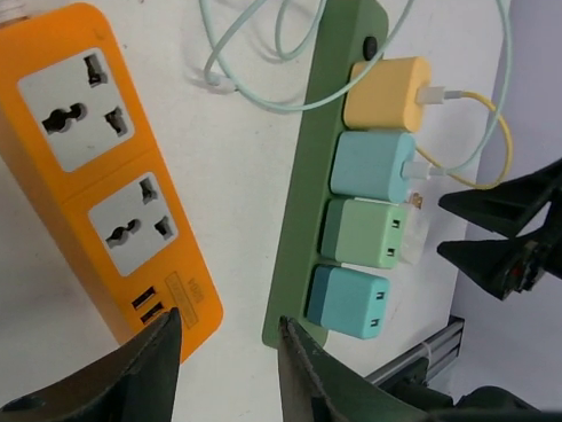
Q1. Does the teal plug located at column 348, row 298 measure under 0.029 m across?
A1. no

Q2. Going by the picture alone, is the teal plug up or down from the green socket strip? One word.
A2. down

